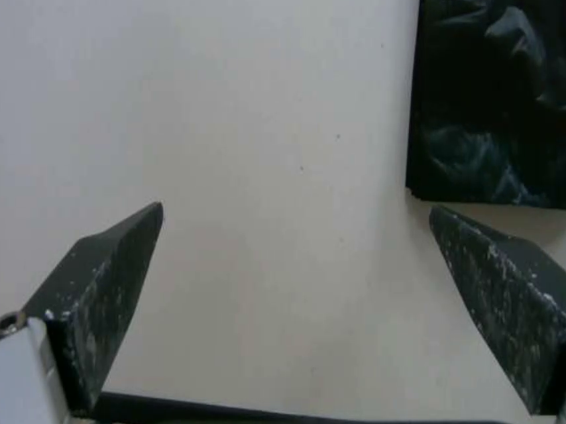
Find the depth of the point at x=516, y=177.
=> 52.8 cm.
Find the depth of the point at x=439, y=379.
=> 67.4 cm.
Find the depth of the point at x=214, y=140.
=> 62.7 cm.
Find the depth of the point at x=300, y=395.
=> 69.7 cm.
